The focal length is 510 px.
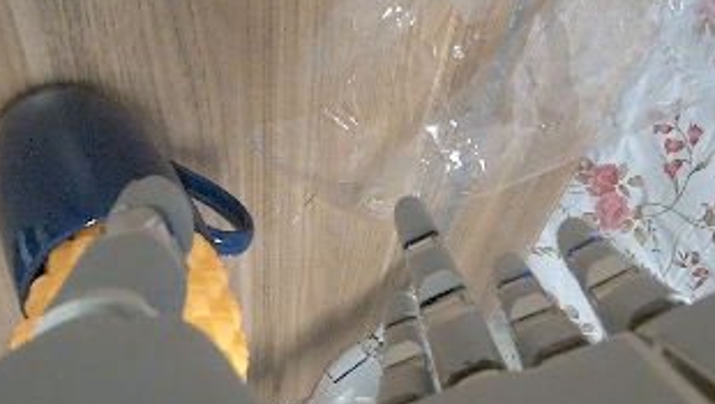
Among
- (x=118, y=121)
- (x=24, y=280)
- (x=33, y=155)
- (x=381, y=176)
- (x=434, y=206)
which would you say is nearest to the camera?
(x=24, y=280)

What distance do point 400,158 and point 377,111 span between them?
0.223 ft

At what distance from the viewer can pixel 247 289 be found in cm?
48.6

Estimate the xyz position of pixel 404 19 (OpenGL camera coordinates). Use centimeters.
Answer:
(3.6, 12.1, -38.6)

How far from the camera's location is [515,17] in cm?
45.1

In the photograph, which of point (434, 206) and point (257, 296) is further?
point (434, 206)

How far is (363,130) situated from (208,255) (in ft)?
0.739

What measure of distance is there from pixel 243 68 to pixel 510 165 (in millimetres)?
359

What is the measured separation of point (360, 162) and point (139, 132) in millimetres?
209

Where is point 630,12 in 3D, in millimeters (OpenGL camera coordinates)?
(262, 164, -485)

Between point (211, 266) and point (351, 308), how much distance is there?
0.412 meters

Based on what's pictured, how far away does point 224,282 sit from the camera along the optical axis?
23.3 cm

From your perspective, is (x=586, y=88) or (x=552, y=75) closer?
(x=552, y=75)

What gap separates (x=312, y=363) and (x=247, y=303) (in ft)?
0.642

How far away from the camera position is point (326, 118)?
40.5cm

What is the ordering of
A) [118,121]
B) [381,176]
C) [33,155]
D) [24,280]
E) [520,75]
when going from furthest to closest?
[381,176] → [520,75] → [118,121] → [33,155] → [24,280]

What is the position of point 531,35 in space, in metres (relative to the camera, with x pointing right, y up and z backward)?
(0.142, 0.122, -0.417)

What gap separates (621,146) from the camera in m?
0.712

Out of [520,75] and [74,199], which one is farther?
[520,75]

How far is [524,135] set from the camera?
21.38 inches

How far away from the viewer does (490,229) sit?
2.337 ft

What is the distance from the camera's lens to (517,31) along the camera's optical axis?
0.462 metres

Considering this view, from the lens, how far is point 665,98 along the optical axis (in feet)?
2.096
